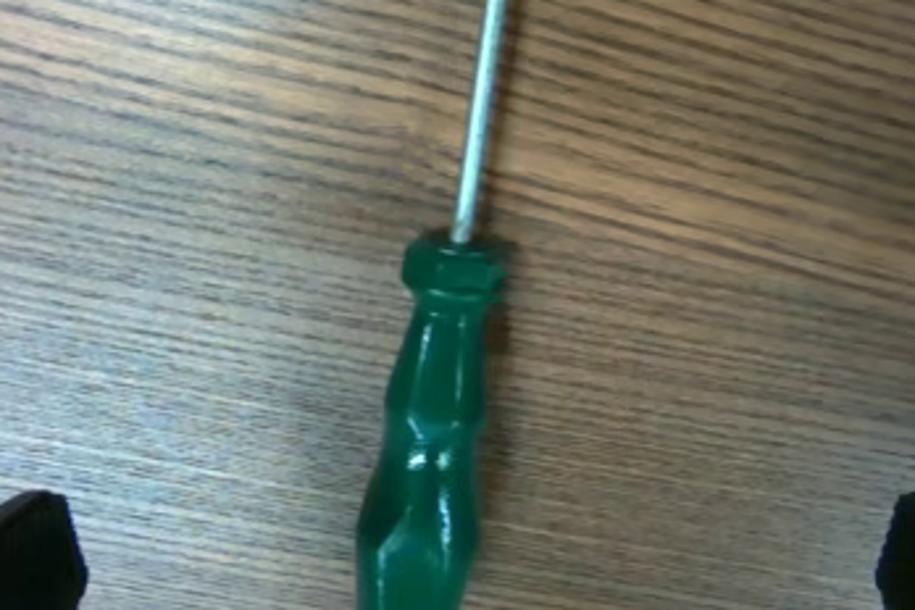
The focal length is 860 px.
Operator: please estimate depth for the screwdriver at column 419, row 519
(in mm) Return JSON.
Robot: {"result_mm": 130}
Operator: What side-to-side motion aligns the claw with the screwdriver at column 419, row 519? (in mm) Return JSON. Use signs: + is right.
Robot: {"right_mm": -10}
